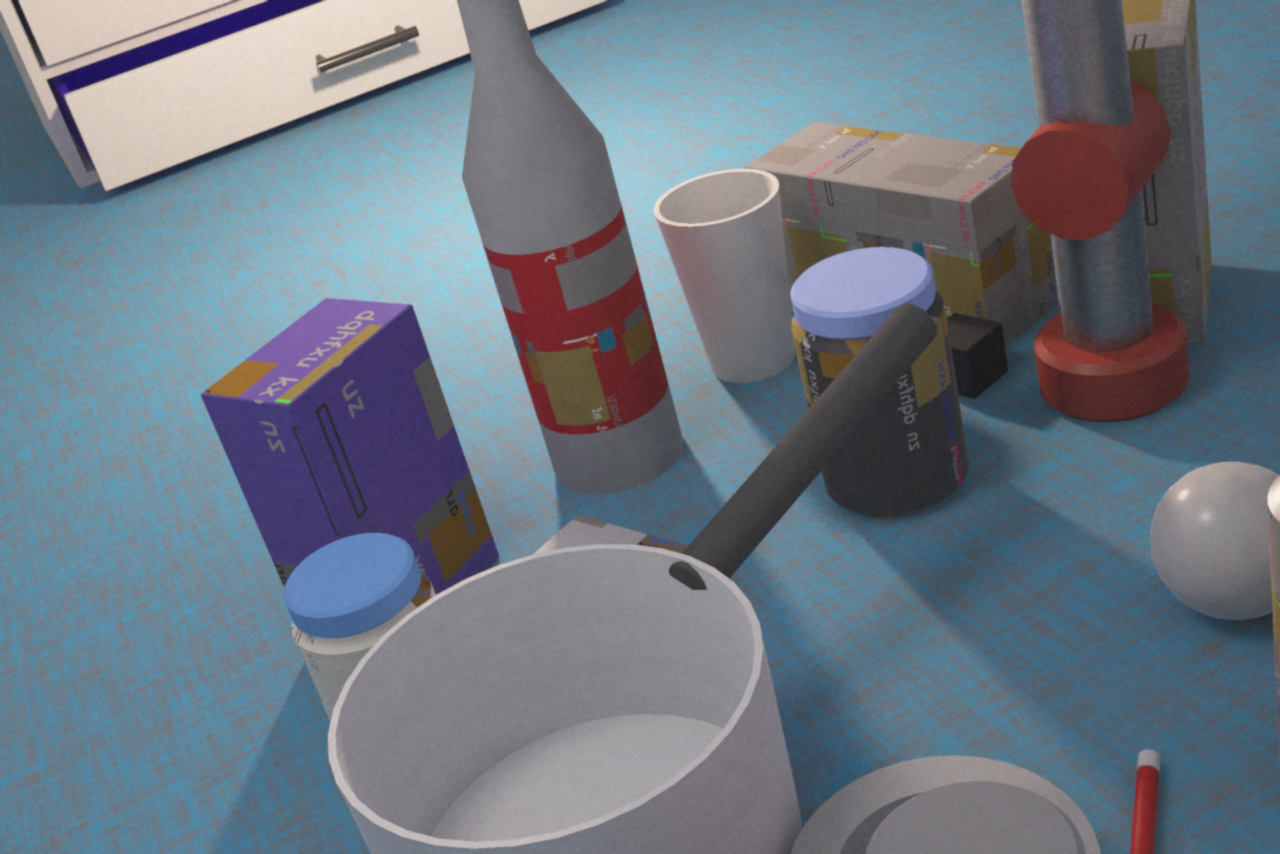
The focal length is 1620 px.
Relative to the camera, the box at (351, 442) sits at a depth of 76.3 cm.
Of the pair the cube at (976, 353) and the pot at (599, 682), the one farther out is the cube.
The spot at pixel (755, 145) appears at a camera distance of 127.7 cm.
